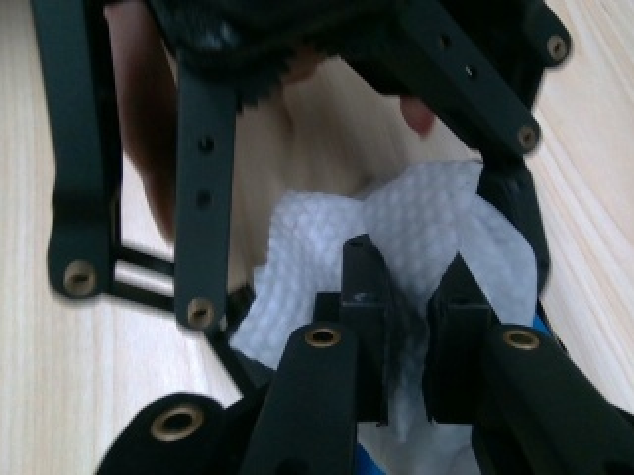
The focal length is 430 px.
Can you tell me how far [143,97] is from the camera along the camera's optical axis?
0.089m

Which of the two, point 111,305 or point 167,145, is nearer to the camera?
point 167,145

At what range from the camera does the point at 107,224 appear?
79 millimetres

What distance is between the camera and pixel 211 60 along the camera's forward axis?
0.075 meters

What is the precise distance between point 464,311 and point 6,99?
0.183 meters

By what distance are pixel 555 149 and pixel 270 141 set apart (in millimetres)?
108

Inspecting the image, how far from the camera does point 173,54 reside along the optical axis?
0.077 meters

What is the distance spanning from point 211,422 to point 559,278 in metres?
0.125

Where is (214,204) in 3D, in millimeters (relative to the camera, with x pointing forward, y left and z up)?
(83, 19, 6)

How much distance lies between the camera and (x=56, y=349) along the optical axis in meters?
0.133

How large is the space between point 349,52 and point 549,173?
100 millimetres

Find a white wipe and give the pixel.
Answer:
(409, 232)

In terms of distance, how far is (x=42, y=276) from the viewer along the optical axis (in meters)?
0.142

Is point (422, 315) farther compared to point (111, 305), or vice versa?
point (111, 305)

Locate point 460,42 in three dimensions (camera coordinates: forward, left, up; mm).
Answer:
(91, -31, 42)

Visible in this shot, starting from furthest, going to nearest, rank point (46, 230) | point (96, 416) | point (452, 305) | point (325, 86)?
point (325, 86)
point (46, 230)
point (96, 416)
point (452, 305)

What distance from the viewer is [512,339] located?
2.44 inches

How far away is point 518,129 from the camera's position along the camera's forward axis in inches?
3.98
